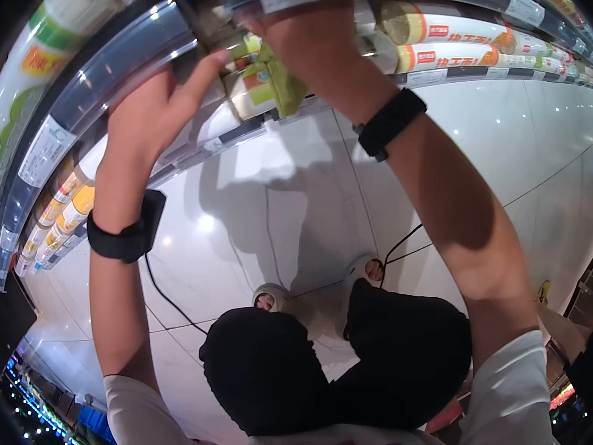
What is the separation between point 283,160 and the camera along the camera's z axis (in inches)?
20.03

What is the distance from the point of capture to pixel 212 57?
0.144 m

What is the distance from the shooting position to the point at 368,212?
557mm

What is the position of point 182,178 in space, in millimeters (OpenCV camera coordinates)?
(-285, -110, 511)

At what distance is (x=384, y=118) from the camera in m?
0.148

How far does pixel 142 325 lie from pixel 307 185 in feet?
1.438

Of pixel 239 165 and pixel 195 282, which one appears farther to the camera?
pixel 195 282

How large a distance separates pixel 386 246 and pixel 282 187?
32.2cm

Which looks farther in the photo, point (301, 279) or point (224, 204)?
point (301, 279)

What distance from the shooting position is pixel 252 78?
9.23 inches

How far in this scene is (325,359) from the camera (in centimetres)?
75.1

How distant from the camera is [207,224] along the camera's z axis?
55.7cm

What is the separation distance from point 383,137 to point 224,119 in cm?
20.1

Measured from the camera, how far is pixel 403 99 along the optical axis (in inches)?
5.54

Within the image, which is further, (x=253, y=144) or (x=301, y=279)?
(x=301, y=279)

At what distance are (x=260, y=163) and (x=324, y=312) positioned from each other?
46.6cm

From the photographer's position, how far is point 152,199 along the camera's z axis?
0.214 metres

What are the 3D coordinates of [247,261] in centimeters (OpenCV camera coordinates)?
(-13.1, 10.4, 59.5)

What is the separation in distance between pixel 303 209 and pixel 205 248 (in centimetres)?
28.5

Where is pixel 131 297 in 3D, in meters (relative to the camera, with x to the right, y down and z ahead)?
(-0.164, 0.073, 0.173)

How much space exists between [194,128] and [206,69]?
126 millimetres
